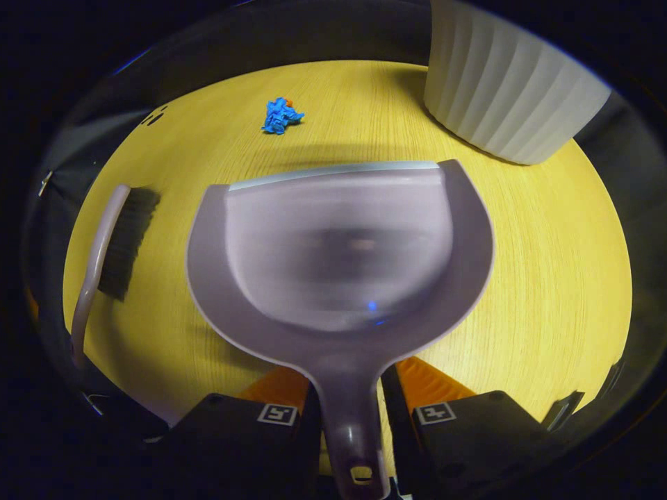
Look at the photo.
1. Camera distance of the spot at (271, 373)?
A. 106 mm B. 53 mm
A.
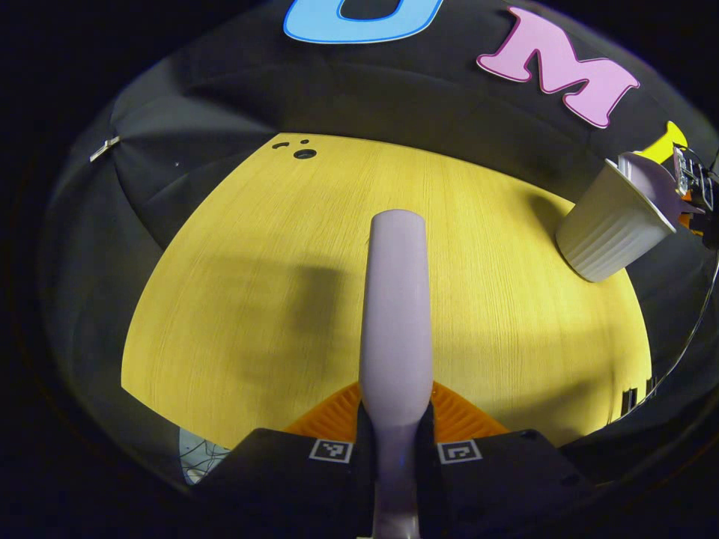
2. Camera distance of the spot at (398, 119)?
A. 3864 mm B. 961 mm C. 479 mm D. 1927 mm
C.
